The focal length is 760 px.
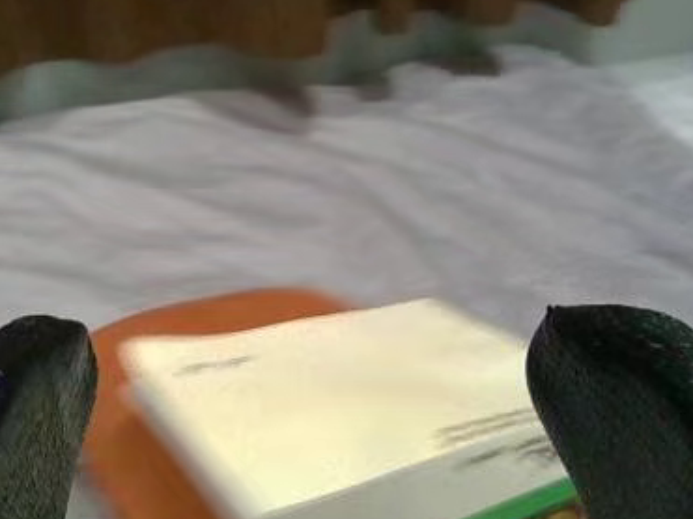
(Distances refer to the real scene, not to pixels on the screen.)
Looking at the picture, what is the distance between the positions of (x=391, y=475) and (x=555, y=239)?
0.474 m

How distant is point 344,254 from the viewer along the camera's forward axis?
0.693 m

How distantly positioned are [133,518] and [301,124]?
65.1 cm

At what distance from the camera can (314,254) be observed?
69.2 centimetres

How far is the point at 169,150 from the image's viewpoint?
2.803ft

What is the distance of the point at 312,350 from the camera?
380mm

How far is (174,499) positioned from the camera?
322 mm

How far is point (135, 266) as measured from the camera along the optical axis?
2.179 feet

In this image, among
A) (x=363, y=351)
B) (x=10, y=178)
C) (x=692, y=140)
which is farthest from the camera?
(x=692, y=140)

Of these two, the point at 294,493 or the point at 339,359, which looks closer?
the point at 294,493

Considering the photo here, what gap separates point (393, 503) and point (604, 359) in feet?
0.629

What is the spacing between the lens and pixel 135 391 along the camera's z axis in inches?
13.28

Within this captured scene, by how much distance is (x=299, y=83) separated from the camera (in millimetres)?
1016

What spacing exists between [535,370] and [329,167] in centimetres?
74.2

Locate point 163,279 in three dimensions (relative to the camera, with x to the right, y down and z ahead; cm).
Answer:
(-16.0, 1.8, 64.9)

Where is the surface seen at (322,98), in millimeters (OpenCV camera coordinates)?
(-33, -206, 982)

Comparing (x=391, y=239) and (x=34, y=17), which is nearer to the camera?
(x=391, y=239)

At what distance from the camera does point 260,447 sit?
0.951 ft

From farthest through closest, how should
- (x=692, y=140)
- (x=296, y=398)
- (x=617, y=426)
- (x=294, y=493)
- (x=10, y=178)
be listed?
(x=692, y=140) > (x=10, y=178) > (x=296, y=398) > (x=294, y=493) > (x=617, y=426)

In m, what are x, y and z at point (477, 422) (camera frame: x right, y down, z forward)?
(0.053, 0.068, 0.320)

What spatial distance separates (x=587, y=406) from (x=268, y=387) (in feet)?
0.850

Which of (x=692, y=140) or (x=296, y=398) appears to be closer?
(x=296, y=398)

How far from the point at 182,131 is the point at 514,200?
0.389 m
